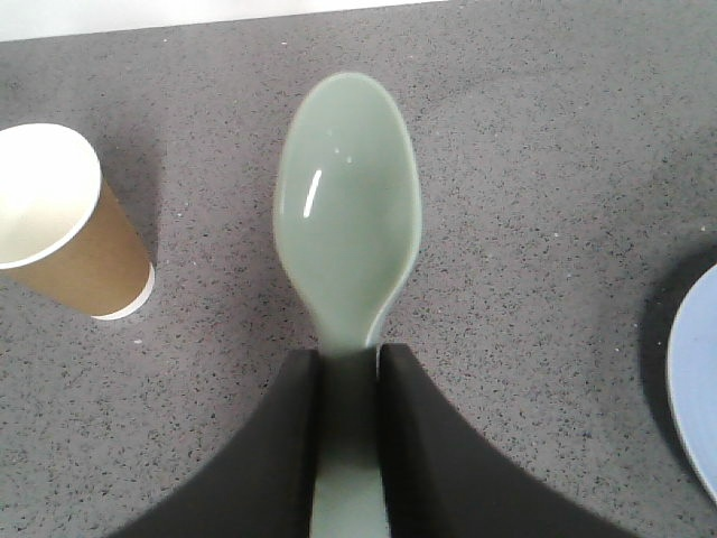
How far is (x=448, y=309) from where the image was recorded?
1.297 ft

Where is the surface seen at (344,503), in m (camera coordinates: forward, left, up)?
(0.110, 0.000, -0.051)

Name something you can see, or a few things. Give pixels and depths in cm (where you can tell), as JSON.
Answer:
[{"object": "mint-green spoon", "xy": [348, 207], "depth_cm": 15.1}, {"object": "brown paper cup", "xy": [64, 235]}]

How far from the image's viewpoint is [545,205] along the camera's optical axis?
43.2cm

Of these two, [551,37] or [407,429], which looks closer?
[407,429]

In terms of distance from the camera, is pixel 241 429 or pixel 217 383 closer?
pixel 241 429

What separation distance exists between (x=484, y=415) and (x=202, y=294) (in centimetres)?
21.2

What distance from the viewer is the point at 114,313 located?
38.3 centimetres

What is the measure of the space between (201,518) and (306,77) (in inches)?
18.72

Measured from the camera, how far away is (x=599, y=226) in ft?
1.39

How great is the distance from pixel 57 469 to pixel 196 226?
0.610 ft

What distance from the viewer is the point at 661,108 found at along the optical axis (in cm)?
47.3

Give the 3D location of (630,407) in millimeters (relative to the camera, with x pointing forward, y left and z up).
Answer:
(363, -185, -106)

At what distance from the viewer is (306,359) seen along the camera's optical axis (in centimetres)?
10.8

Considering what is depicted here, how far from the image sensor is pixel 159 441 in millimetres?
359

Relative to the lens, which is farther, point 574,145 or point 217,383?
point 574,145

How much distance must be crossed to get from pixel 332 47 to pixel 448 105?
0.412 ft

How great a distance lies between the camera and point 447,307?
0.40 meters
